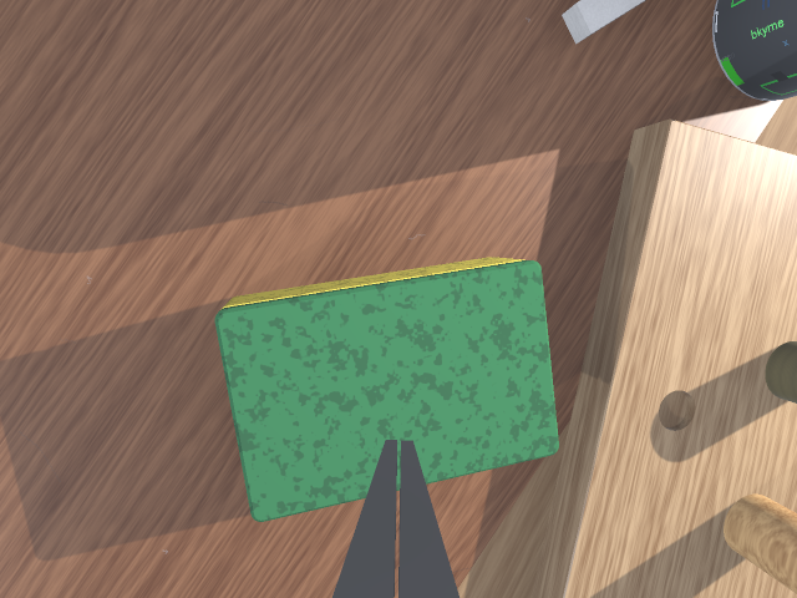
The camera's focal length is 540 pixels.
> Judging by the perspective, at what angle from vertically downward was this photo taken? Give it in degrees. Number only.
13
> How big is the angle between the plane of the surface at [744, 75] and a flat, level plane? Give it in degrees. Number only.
90
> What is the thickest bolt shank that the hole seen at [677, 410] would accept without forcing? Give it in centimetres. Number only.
1.5
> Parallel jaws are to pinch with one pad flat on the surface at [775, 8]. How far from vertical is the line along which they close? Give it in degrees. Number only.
90
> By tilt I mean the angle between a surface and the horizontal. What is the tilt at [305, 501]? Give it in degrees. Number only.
0
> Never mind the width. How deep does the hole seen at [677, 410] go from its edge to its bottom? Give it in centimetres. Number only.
0.4
